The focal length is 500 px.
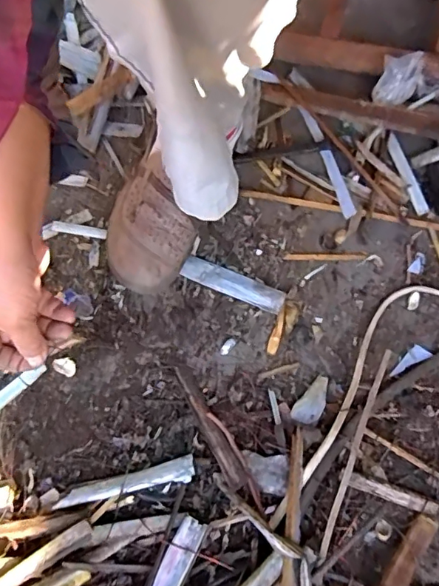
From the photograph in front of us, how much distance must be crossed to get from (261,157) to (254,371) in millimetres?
244

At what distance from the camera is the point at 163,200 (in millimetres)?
487

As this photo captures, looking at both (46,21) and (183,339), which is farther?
(183,339)

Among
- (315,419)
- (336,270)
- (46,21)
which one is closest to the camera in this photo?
(46,21)

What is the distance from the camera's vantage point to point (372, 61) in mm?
586

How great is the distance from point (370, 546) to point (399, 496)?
4.9 cm

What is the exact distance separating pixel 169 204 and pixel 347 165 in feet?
0.685

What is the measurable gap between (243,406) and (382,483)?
0.139 m

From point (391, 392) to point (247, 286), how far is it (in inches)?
6.71

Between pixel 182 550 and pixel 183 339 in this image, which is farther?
pixel 183 339

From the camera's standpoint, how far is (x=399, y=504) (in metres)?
0.435

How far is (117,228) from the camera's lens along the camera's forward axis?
0.499 m

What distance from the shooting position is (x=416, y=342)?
19.48 inches

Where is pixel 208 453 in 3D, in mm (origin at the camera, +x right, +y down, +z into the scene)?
(-10, 150, 463)

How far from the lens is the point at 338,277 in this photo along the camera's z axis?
0.520 meters

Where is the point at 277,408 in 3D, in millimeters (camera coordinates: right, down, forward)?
(54, 108, 467)

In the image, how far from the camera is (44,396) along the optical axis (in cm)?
49.0

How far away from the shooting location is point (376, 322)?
495mm

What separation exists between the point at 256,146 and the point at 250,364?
9.93 inches

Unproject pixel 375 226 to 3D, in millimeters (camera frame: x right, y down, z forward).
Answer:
(166, -71, 540)

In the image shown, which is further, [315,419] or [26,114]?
[315,419]

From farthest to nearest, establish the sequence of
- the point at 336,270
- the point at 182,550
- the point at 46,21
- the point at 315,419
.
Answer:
1. the point at 336,270
2. the point at 315,419
3. the point at 182,550
4. the point at 46,21

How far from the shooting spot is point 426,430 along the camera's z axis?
0.455 metres
